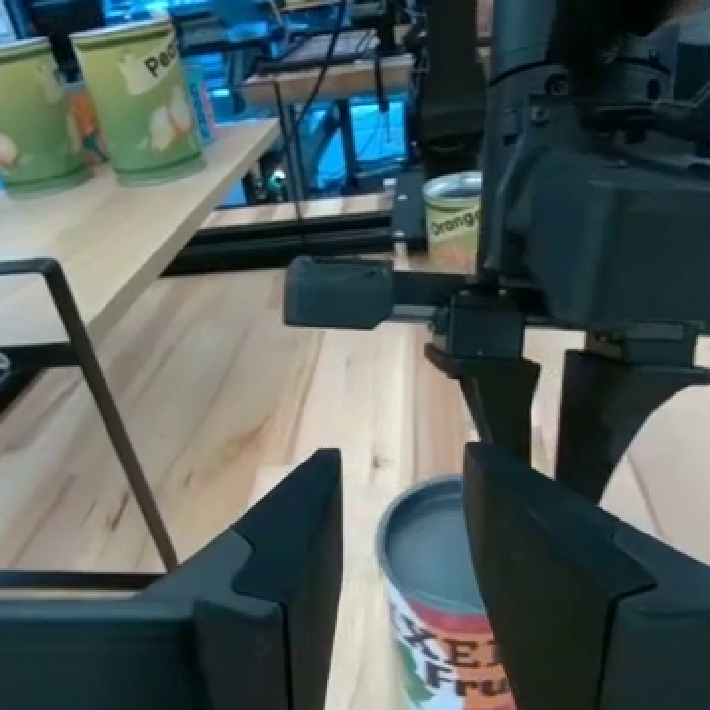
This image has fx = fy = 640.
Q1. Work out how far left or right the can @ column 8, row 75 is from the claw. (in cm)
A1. Probably 23.4 cm to the left.

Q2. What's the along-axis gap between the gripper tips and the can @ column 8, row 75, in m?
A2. Close to 0.366 m.

